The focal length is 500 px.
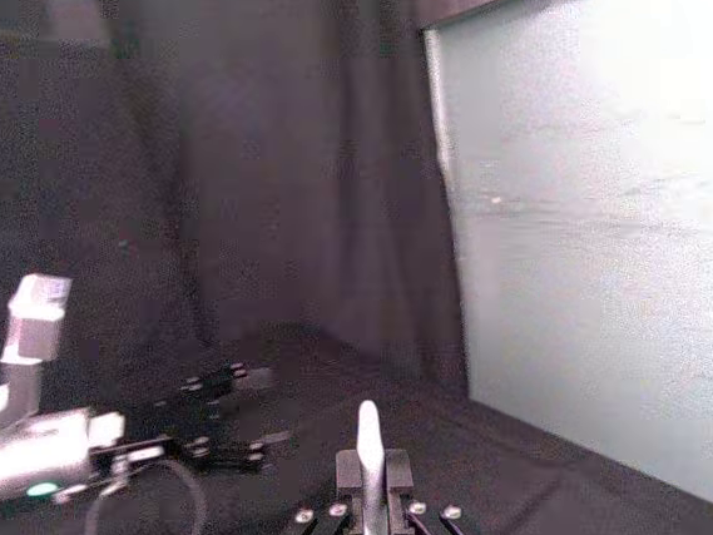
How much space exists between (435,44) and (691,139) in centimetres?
42.6

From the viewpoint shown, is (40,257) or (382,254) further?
(382,254)

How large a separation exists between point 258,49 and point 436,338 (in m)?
0.60

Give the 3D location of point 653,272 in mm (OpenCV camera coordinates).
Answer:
(399, 7, 673)

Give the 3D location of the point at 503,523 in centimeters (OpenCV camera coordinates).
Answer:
(12.1, 21.2, 40.5)

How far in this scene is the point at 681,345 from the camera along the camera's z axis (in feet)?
2.20

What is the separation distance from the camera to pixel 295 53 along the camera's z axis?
2.639ft

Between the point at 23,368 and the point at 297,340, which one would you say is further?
the point at 297,340

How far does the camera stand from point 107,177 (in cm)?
72.1

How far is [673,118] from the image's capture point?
60.8 cm

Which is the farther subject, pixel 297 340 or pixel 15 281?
pixel 297 340

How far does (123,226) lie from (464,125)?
0.58 metres

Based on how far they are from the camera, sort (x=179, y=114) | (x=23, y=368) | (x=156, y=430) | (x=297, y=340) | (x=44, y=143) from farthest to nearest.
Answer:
(x=297, y=340), (x=179, y=114), (x=44, y=143), (x=156, y=430), (x=23, y=368)

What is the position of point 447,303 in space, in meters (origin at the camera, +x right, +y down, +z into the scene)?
(0.170, 0.068, 0.928)

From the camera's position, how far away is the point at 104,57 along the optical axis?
687mm

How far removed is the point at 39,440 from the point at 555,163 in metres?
0.72

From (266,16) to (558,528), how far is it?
0.77 metres

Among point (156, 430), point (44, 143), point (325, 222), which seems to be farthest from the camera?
point (325, 222)

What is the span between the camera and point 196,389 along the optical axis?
1.388 ft

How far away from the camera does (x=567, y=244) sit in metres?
0.76

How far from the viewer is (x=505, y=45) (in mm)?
754

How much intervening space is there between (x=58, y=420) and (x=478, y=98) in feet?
2.41

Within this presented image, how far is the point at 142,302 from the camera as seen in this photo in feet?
2.58
